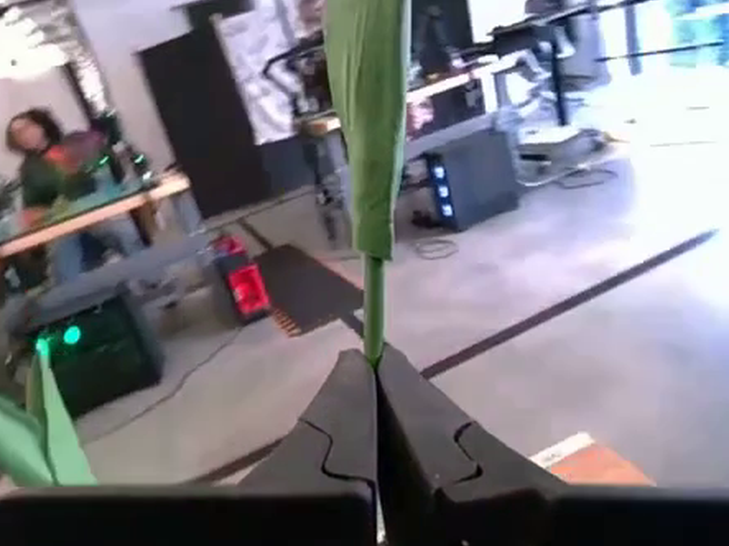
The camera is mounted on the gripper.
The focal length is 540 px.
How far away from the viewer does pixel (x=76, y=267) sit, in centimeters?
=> 286.9
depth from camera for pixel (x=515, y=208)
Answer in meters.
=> 3.417
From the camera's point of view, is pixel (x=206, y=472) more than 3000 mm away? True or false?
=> False.
